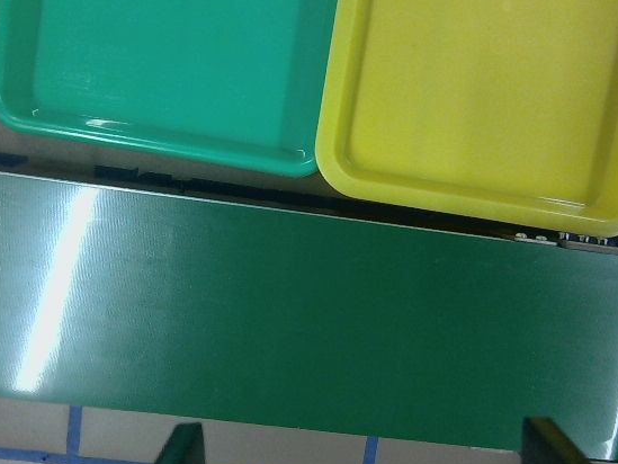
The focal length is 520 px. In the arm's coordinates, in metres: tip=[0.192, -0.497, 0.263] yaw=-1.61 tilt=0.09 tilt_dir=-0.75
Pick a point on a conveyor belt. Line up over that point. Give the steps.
Conveyor belt: at (297, 311)
Spot straight below the gripper: (323, 315)
Offset right in the picture ~ -0.017 m
Offset up in the picture ~ 0.003 m
Picture right, in the arm's axes = (cos(yaw), sin(yaw)) = (cos(-1.61), sin(-1.61)) = (-0.039, -0.999)
Picture up, in the arm's axes = (-sin(yaw), cos(yaw)) = (0.999, -0.039)
Move = offset right * picture right + offset up * picture up = -0.017 * (-0.039, -0.999) + 0.003 * (0.999, -0.039) = (0.004, 0.017) m
Goal = tip + move = (0.192, -0.497) + (0.004, 0.017) = (0.196, -0.480) m
Distance to move = sqrt(0.004**2 + 0.017**2) = 0.017 m
Lined up already (within 0.02 m)? 0.017 < 0.02, so yes
